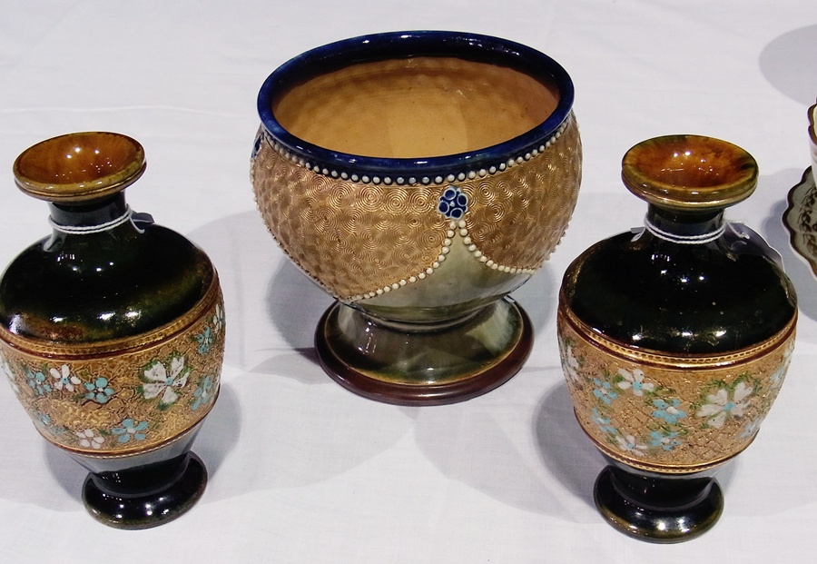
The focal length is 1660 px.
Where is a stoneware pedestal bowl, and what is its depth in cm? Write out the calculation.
Position in the image: (418, 201)
Edges: (412, 32), (426, 402)
Size in pixels = √((426 - 412)² + (402 - 32)²) = 370 px
Real size ≈ 20.6 cm
Distance = focal length · real size / size in pixels = 1660 · 20.6 / 370 = 92.4 cm
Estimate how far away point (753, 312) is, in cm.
78.9
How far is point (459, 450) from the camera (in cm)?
92.3
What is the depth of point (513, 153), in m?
0.857
